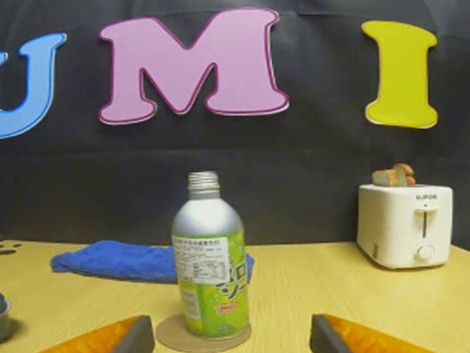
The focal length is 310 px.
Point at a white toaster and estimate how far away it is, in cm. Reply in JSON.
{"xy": [405, 212], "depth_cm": 45.4}
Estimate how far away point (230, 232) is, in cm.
28.1
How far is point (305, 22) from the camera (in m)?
0.547
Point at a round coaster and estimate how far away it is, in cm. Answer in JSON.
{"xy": [174, 334], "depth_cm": 31.0}
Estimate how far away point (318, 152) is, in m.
0.628
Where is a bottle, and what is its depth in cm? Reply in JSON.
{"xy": [209, 237], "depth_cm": 27.5}
